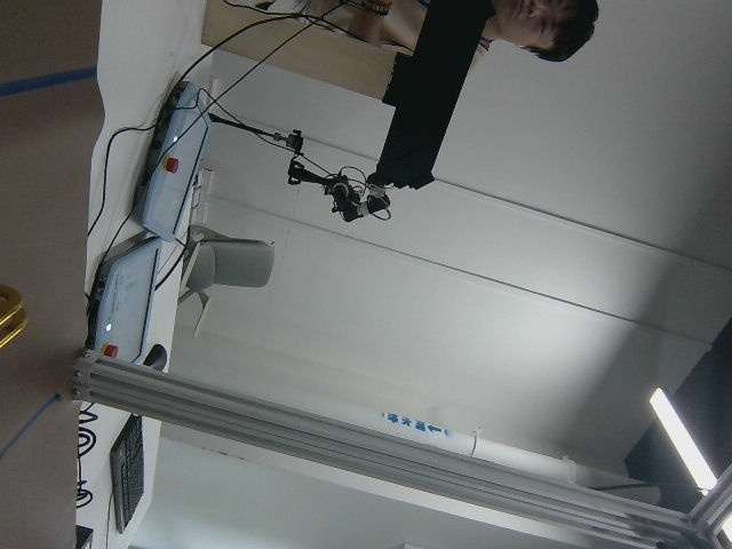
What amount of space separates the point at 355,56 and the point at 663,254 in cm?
211.1

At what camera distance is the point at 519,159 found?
243.7 cm

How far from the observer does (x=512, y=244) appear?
8.561 ft

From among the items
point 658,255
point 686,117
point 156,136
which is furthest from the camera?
point 658,255

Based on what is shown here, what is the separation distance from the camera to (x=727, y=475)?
72.1 cm

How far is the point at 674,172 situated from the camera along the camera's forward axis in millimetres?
2411

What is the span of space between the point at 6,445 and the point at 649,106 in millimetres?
2538

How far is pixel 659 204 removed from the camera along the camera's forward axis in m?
2.479

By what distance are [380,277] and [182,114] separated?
180.1 cm

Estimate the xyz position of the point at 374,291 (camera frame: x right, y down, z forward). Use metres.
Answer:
(0.045, 0.075, 2.780)

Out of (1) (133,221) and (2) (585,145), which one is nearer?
(1) (133,221)

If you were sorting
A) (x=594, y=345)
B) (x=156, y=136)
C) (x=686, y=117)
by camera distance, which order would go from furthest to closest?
(x=594, y=345) > (x=686, y=117) > (x=156, y=136)

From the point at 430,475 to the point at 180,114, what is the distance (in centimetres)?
79.0

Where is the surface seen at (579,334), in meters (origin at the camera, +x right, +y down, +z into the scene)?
(1.123, 0.305, 2.796)

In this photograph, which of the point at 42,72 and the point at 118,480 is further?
the point at 118,480

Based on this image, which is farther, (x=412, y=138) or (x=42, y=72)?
(x=412, y=138)

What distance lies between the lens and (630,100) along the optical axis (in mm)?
2295

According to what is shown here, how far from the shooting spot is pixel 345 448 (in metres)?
0.723

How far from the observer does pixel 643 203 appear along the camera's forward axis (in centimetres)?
248.1

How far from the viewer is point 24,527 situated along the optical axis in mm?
688

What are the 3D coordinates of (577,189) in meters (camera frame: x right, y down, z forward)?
(0.984, -0.408, 2.475)

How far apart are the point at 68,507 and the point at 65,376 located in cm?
26.9

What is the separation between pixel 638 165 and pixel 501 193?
61.8 cm
